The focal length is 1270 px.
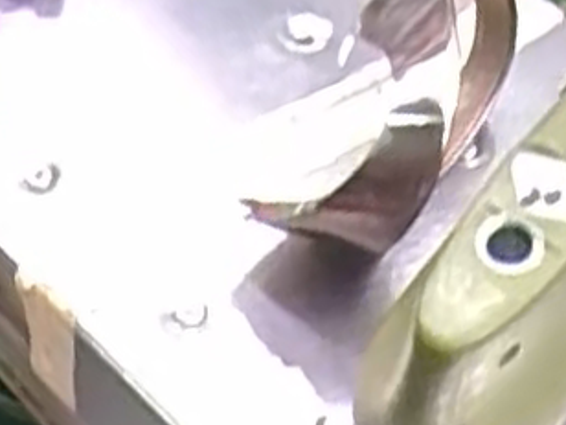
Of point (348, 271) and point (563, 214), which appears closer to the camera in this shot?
point (563, 214)

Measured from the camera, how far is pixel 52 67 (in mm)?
562

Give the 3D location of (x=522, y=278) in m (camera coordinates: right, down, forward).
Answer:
(0.055, 0.015, 0.293)

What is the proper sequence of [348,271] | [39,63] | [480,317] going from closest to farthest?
1. [480,317]
2. [348,271]
3. [39,63]

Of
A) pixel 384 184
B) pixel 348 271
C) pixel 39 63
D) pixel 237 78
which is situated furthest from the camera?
pixel 39 63

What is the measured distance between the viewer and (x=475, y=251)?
0.976 feet

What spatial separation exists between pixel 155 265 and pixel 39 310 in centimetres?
24.7

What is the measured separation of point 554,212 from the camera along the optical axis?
0.301 meters

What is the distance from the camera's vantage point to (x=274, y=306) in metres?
0.406

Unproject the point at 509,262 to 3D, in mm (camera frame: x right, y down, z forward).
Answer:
(53, 12, 299)

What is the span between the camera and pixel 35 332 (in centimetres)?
41.9

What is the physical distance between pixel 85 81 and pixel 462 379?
32.5 cm

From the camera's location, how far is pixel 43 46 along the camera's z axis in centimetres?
55.0

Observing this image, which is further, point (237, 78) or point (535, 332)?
point (237, 78)

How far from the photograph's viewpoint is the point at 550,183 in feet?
0.991

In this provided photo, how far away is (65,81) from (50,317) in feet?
0.619

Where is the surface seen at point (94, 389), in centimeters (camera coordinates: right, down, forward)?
(-5.9, 5.6, 40.4)

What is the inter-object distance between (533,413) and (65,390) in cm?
16.5

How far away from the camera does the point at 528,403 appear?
0.322 meters

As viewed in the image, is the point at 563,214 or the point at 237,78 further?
the point at 237,78

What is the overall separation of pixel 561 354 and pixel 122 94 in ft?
1.051

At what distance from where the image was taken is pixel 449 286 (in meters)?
0.292

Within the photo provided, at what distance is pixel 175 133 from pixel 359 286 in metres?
0.222
